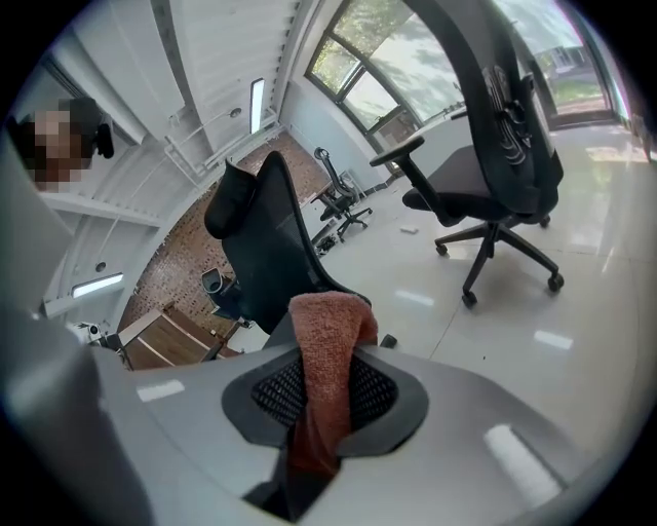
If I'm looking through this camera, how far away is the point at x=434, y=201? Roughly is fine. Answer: Looks like 41cm.
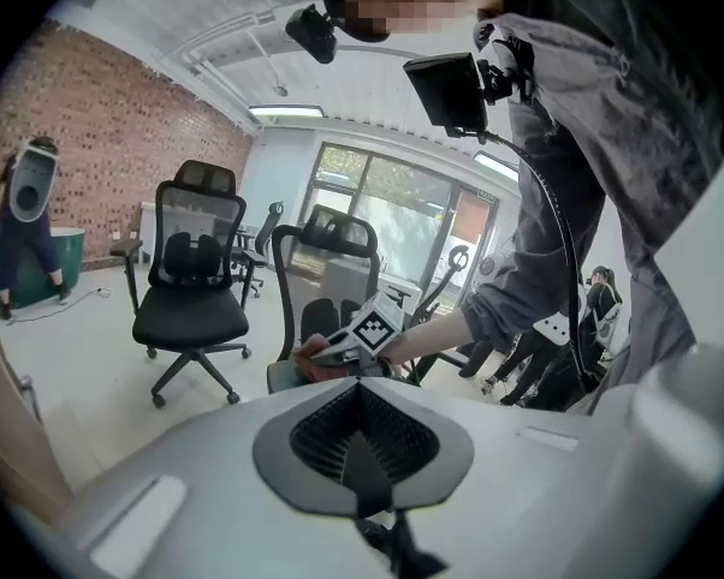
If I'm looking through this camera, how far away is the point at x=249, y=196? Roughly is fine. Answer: Looks like 296cm.
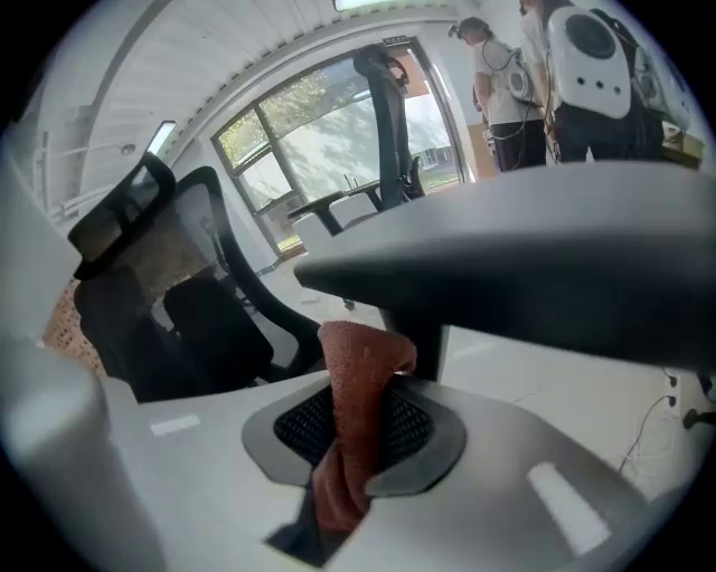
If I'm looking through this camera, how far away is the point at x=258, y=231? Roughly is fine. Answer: Looks like 268cm.
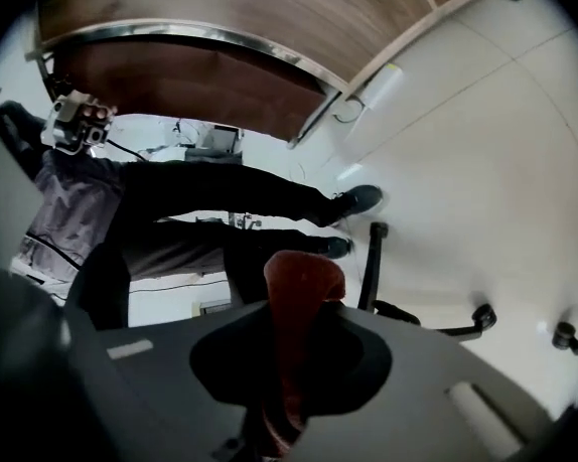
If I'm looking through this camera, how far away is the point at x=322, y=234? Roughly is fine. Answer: Looks like 74cm.
